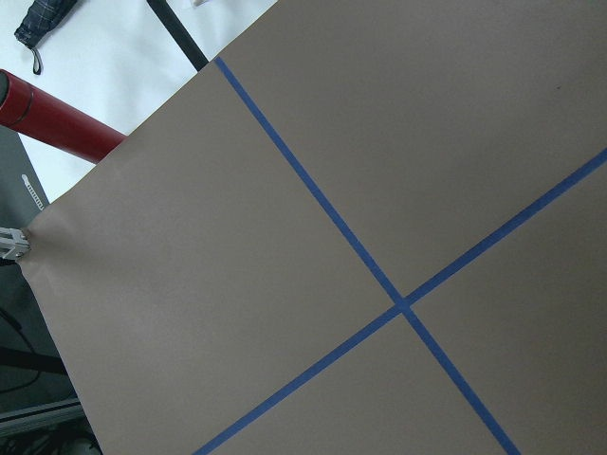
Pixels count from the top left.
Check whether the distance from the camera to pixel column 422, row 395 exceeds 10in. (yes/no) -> yes
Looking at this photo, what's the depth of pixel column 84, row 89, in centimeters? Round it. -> 75cm
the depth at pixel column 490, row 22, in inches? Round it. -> 19in
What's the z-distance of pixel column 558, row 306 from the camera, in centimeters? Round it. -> 41cm
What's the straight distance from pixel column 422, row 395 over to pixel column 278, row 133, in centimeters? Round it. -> 33cm
